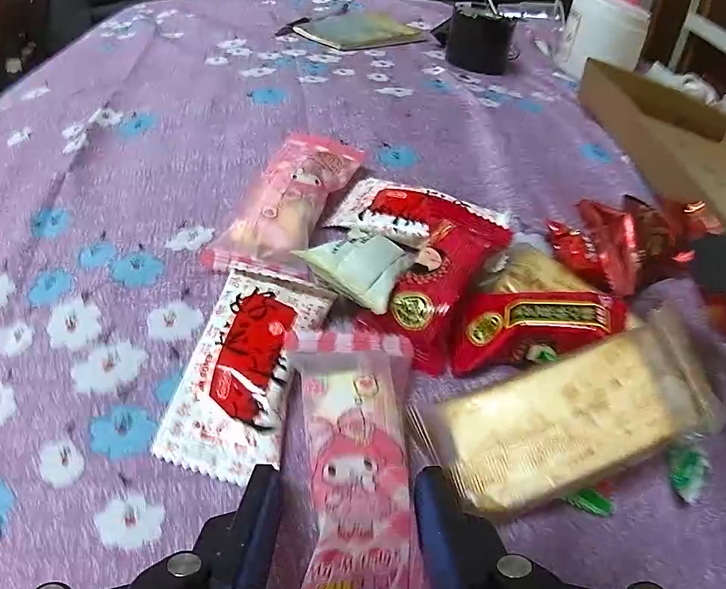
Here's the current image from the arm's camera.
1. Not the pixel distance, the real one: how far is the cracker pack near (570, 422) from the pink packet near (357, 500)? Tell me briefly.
Around 2.4 inches.
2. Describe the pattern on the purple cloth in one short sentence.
It has a pattern of white and blue flowers.
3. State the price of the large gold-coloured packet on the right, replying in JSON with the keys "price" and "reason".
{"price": null, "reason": "The price can't be told from the photo."}
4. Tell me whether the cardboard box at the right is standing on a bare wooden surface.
No, it is on a cloth.
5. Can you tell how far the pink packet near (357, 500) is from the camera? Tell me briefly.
4.2 inches, roughly.
